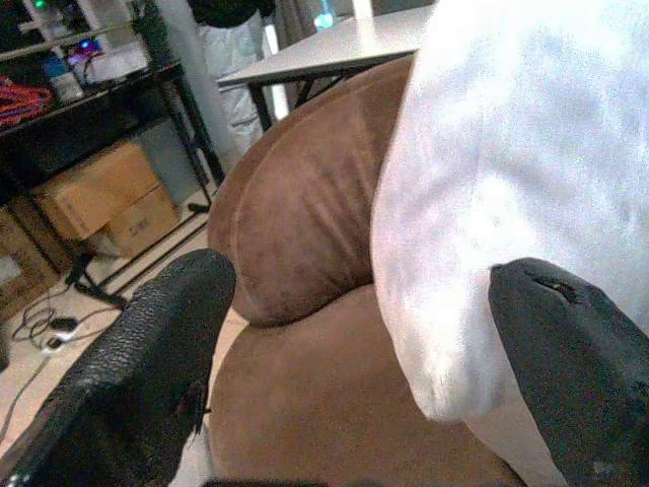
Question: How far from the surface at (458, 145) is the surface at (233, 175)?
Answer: 24.7 in

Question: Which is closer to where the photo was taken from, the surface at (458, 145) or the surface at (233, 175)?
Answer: The surface at (458, 145)

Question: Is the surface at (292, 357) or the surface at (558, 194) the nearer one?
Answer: The surface at (558, 194)

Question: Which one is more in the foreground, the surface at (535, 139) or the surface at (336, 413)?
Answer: The surface at (535, 139)

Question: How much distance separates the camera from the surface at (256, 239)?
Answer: 26.5 in

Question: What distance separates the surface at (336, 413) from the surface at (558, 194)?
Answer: 19.3 in

